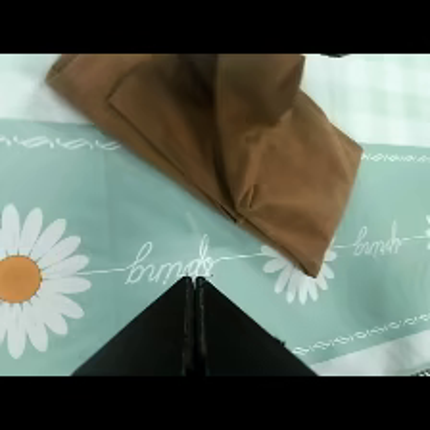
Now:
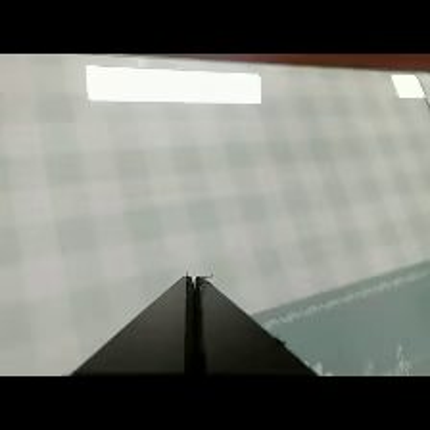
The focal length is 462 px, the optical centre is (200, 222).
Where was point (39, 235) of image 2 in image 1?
out of view
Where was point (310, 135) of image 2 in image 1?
out of view
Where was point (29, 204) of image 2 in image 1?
out of view
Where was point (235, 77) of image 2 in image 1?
out of view
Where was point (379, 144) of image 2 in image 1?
out of view
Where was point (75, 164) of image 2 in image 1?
out of view
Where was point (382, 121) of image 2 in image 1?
out of view
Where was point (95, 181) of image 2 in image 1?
out of view
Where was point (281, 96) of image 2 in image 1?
out of view
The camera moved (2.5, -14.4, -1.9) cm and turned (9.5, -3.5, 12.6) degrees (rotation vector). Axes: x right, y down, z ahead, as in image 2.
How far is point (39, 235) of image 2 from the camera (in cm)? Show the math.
Same point in image 1: out of view, so can't triangulate
Depth by eye: about 46.4 cm
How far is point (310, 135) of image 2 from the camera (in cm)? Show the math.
Same point in image 1: out of view, so can't triangulate
Depth by eye: about 69.1 cm
